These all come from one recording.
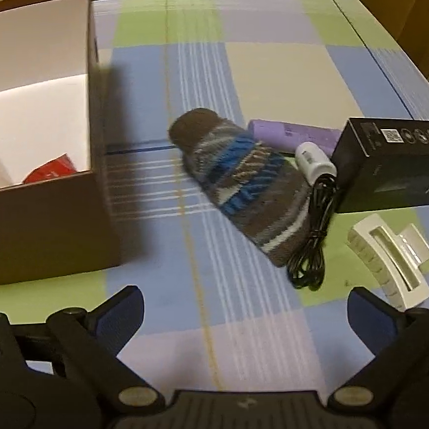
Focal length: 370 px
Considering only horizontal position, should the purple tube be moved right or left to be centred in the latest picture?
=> Left
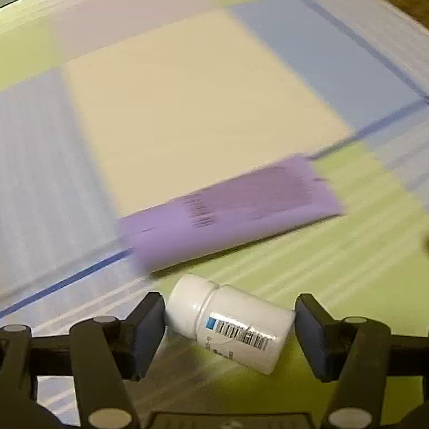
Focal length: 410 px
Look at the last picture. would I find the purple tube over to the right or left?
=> Right
